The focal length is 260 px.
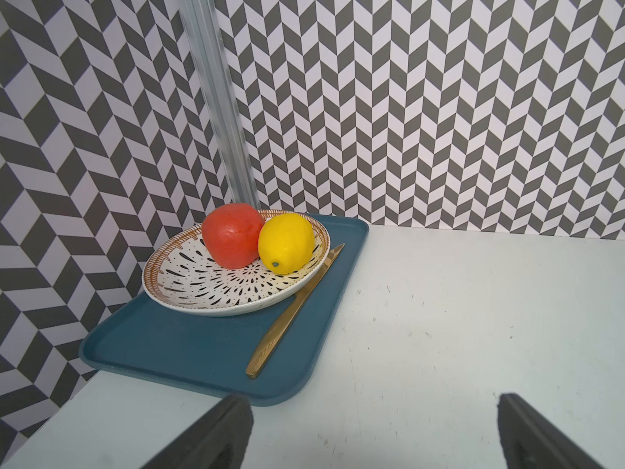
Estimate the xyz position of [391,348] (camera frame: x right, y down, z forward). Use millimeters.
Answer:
(77, 102, 241)

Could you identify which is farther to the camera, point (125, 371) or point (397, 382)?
point (125, 371)

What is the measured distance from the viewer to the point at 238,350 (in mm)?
264

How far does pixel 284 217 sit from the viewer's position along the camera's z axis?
0.33 metres

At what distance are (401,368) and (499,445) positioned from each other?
82 millimetres

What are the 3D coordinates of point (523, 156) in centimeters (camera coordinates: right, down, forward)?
(32.6, -11.3, 36.8)

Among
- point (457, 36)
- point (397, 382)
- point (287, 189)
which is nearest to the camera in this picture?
point (397, 382)

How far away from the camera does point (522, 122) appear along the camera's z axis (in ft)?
1.15

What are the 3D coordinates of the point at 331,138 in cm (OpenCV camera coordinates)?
(3.5, -15.0, 44.3)

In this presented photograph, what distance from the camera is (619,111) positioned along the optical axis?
30.9cm

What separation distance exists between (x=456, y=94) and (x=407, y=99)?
69 millimetres

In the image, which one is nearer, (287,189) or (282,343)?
(282,343)

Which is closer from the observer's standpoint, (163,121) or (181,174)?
(163,121)

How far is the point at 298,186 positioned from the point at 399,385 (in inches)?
14.40

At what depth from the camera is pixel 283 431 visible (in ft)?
0.64

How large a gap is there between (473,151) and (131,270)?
50.4 cm

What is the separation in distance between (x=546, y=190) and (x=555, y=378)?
0.31 metres

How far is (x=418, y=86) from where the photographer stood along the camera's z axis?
371 mm

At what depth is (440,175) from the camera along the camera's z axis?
1.365 ft

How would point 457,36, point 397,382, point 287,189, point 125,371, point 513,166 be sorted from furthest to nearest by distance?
point 287,189, point 513,166, point 457,36, point 125,371, point 397,382

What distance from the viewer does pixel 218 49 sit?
1.372ft

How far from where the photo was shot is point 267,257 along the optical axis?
318mm

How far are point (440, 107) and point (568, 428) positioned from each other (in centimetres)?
37.5
